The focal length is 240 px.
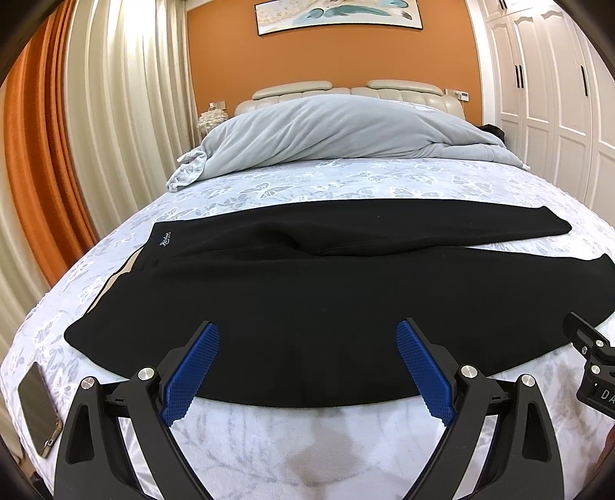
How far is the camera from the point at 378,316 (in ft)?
0.655

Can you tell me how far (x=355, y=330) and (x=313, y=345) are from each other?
37 millimetres

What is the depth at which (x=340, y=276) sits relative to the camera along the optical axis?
0.248 meters

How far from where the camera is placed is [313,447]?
0.121m

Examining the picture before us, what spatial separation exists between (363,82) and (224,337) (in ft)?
6.677

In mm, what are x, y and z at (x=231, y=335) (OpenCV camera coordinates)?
(-69, 68, 198)

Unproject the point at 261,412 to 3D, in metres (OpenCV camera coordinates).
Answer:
(-0.034, 0.111, 0.145)

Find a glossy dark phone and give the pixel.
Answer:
(38, 412)

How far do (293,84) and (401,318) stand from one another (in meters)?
1.930

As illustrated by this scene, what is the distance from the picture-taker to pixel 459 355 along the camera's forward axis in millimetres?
152

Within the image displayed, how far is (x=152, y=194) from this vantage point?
1.375 m

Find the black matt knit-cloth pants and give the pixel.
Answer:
(307,300)

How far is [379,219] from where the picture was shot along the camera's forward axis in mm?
344

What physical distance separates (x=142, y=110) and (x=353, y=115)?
4.835 feet

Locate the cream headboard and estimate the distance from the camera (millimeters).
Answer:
[345, 89], 1469 millimeters

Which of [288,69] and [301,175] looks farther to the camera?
[288,69]

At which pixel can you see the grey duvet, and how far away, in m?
[338, 131], 0.771 m

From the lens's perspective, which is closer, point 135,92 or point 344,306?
point 344,306

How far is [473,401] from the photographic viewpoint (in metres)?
0.053

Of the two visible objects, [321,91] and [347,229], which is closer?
[347,229]

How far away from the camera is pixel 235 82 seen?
5.285 ft
